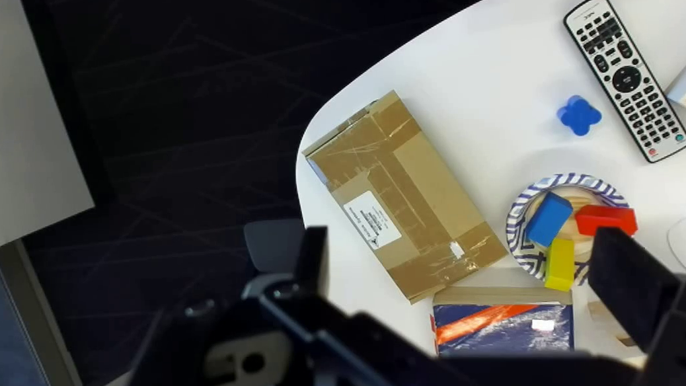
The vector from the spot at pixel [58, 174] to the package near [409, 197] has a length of one hundred fifty centimetres.
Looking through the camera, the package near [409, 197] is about sixty-two centimetres away.
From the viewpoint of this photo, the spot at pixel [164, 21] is one hundred fifty-nine centimetres away.
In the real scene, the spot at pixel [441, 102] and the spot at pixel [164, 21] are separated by one hundred twenty-seven centimetres, point to point.
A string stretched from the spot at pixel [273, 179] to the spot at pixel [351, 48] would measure fifty-one centimetres.
